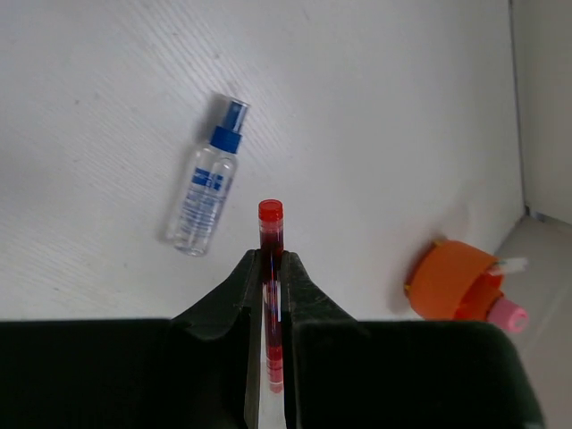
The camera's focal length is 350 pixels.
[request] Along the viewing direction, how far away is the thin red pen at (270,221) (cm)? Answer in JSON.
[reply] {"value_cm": 13.0}
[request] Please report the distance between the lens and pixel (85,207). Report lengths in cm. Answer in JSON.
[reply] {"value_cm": 25.2}
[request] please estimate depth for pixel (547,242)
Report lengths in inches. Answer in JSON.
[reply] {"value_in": 32.5}
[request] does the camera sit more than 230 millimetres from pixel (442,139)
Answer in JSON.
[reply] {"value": true}
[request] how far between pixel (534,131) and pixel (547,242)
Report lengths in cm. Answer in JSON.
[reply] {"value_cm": 34.8}
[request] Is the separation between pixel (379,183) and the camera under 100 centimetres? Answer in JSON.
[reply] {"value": true}
